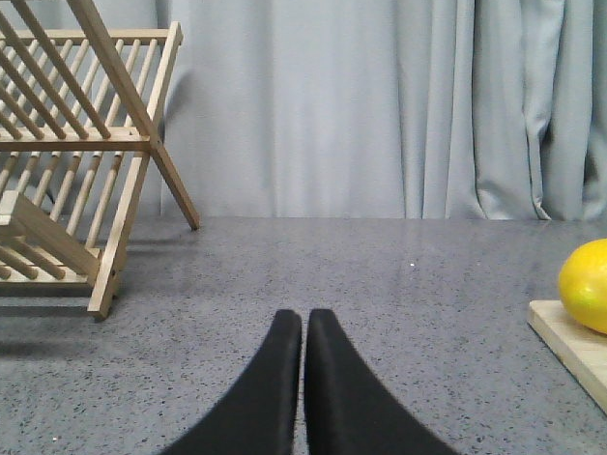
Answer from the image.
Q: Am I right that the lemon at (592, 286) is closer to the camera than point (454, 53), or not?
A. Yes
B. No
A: A. Yes
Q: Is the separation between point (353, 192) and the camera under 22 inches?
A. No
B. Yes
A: A. No
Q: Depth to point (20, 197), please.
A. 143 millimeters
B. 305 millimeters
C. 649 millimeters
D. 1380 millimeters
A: B. 305 millimeters
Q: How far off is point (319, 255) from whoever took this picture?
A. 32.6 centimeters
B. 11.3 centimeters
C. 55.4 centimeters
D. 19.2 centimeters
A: C. 55.4 centimeters
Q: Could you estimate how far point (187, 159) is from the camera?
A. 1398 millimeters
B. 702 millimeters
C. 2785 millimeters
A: B. 702 millimeters
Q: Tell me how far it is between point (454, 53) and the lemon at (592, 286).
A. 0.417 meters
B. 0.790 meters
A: A. 0.417 meters
